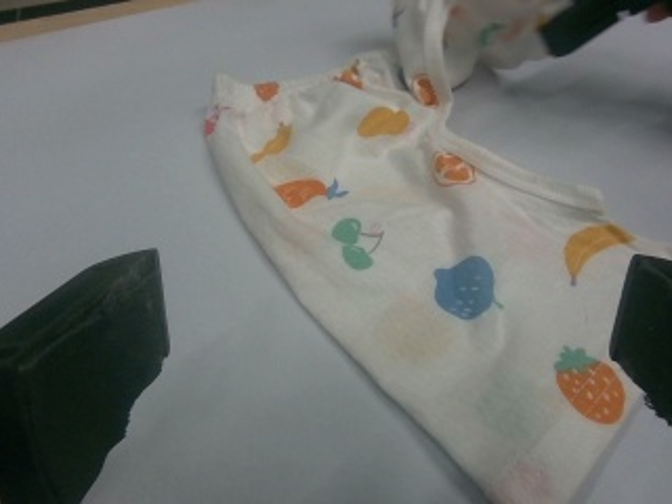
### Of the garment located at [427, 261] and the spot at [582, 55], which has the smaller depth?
The garment located at [427, 261]

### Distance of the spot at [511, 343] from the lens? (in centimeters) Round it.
17 cm

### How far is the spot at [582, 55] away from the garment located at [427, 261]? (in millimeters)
302 mm

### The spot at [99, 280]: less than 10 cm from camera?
Yes

